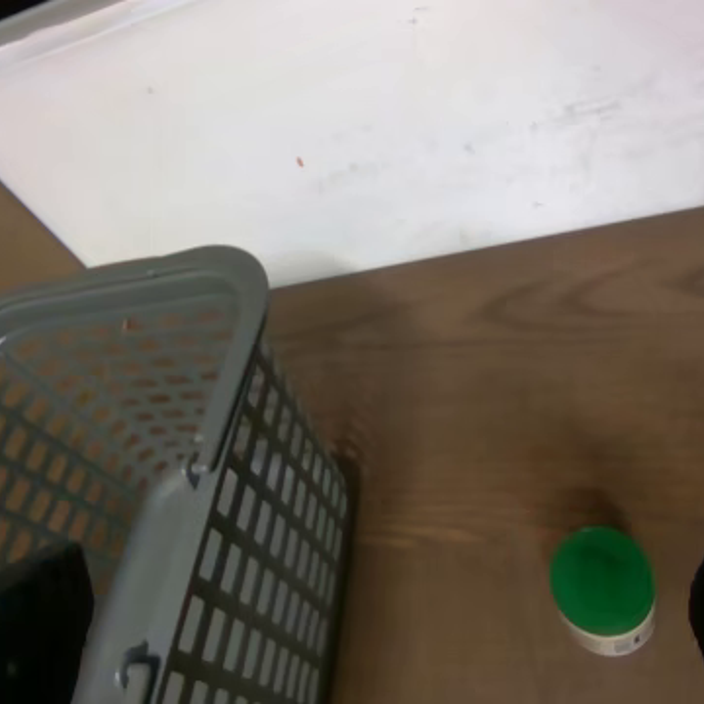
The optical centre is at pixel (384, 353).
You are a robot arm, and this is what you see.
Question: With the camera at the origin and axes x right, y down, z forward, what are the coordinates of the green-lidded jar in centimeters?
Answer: 14.2, 14.1, 41.6

